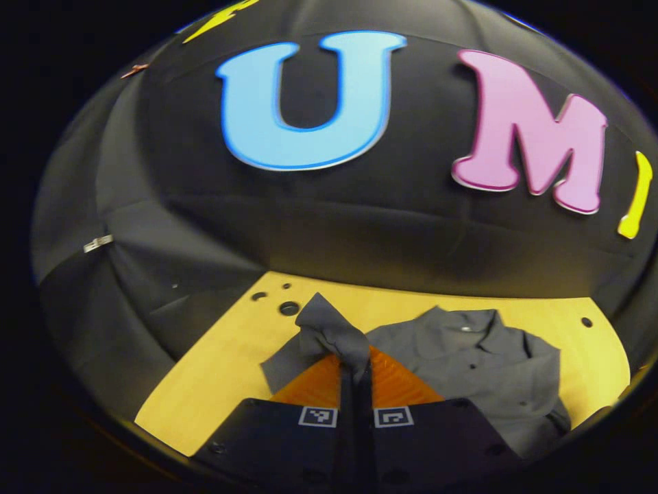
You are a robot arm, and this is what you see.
Prompt: Depth of the point at (321, 355) from the viewer (m)? Round it.
Response: about 0.13 meters

Prompt: the camera and the point at (266, 250) less than 0.2 meters apart? Answer yes or no.
Response: no

Prompt: Is the point at (381, 140) set back farther from the camera than the point at (275, 321)? Answer yes or no.
Response: no

Prompt: Which is closer: the point at (437, 108), the point at (290, 224)?
Response: the point at (437, 108)

Prompt: What's the distance from my viewpoint to the point at (432, 100) (m)? Round it.
Response: about 0.22 meters

